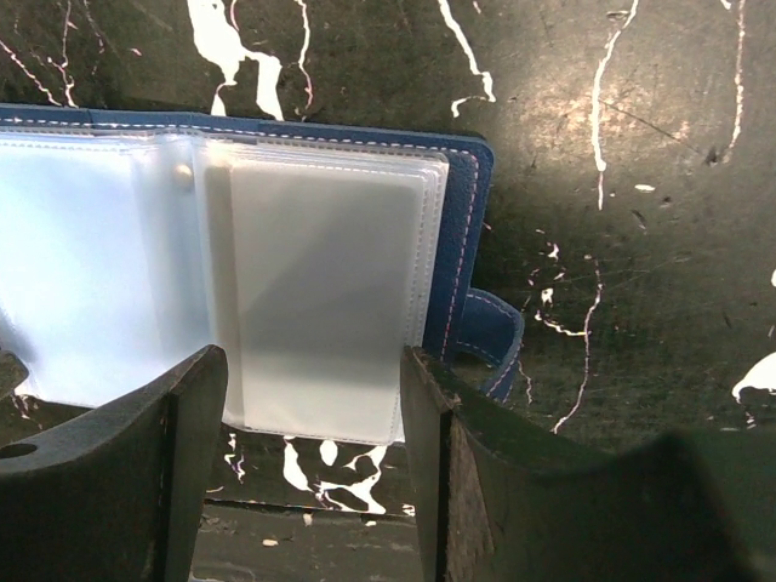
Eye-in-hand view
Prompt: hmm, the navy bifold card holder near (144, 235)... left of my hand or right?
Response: left

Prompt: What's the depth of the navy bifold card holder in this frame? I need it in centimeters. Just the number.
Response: 14.0

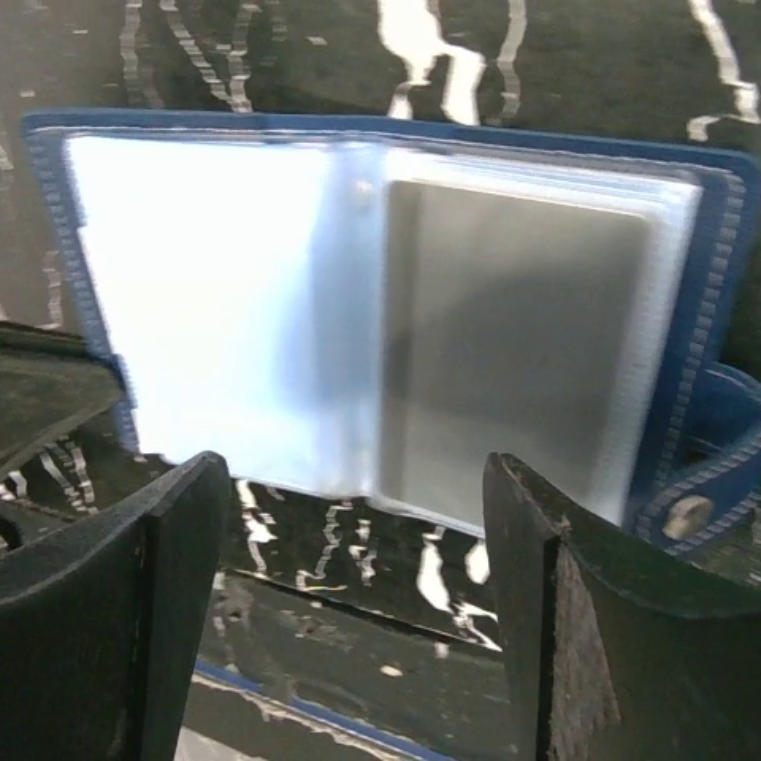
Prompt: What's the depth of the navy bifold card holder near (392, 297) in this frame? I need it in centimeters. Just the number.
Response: 15.3

